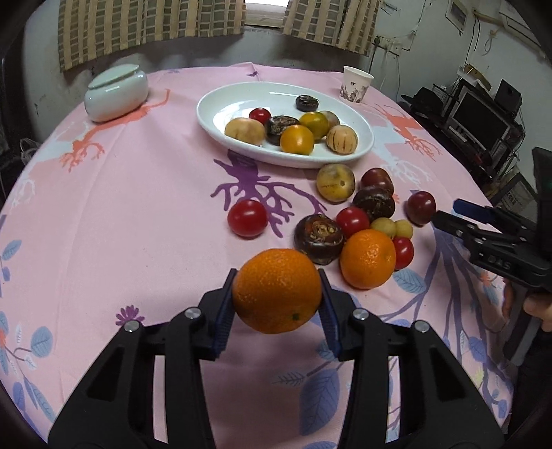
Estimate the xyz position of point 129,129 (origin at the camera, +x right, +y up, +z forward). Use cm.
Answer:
(-22.2, 13.6, 24.5)

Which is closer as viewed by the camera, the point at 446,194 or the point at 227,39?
the point at 446,194

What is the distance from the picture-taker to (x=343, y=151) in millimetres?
247

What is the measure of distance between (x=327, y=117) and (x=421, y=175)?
181mm

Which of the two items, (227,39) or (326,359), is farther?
(227,39)

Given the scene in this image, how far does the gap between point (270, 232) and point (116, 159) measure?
21.4cm

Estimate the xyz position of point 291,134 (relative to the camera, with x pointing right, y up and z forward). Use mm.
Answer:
(17, 90, 211)

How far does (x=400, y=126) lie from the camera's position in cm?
37.5

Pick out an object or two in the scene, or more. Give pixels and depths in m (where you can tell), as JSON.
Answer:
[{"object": "white oval plate", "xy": [214, 121]}, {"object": "mandarin orange", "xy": [277, 290], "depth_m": 0.087}]

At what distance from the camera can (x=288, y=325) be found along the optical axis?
0.309 feet

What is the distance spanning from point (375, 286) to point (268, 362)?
9.5 centimetres

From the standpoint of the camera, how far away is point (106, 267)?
0.131m

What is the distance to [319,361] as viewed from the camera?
0.397ft

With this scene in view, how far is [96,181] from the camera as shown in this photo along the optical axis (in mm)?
177

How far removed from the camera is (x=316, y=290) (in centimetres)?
9.5

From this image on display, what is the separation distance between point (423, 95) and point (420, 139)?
0.983m

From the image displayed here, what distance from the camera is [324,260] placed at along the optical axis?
0.161 meters

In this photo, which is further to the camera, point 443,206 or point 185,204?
point 443,206
